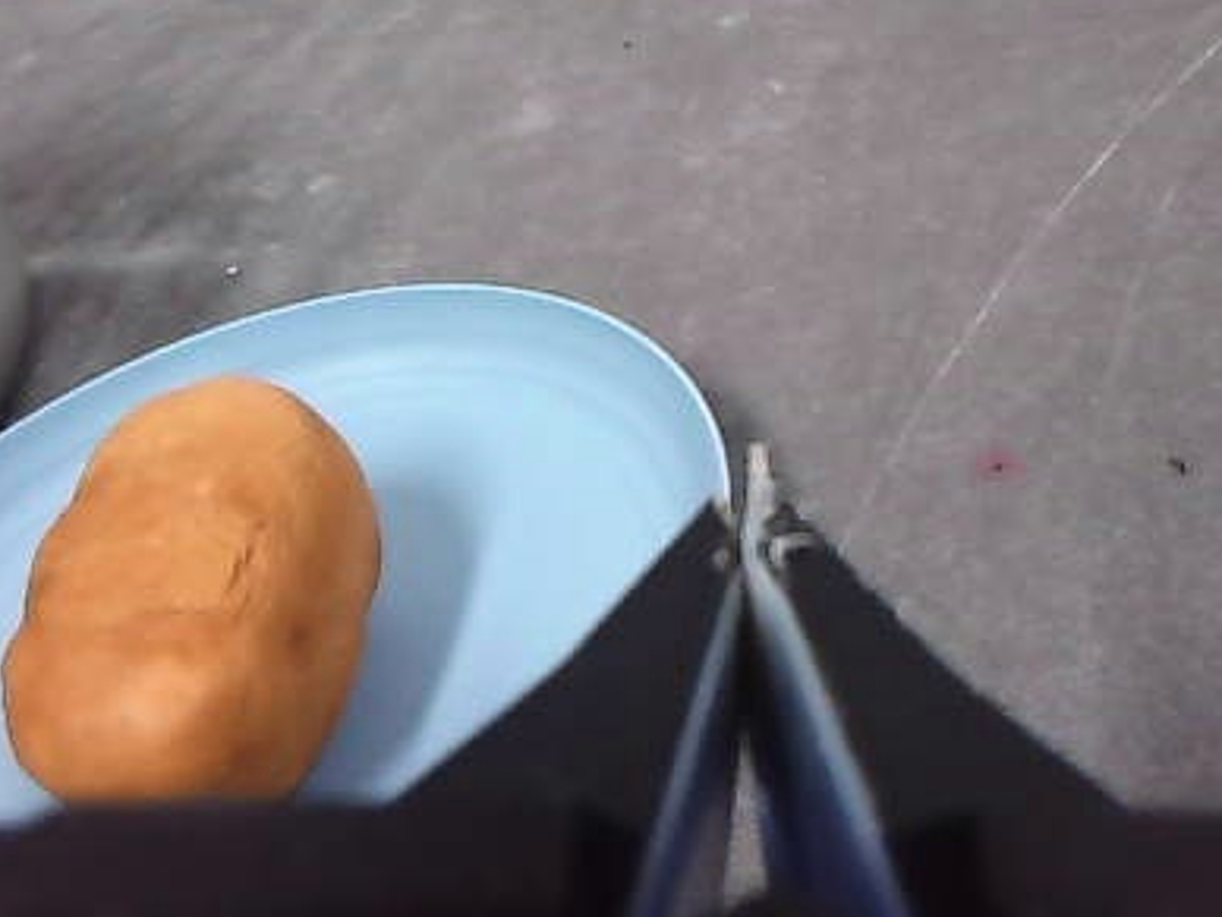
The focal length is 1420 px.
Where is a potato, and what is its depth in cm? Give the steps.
Position in the image: (181, 657)
Edges: (40, 552), (359, 651)
Size in the image = sqrt((359 - 40)^2 + (651 - 552)^2) = 334 px
True size: about 5.9 cm
Distance = focal length * true size / size in the image = 1420 * 5.9 / 334 = 25.1 cm
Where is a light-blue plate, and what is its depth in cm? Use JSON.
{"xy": [540, 449], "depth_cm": 33.4}
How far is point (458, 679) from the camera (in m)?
0.284
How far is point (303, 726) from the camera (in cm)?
25.2
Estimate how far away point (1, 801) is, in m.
0.276
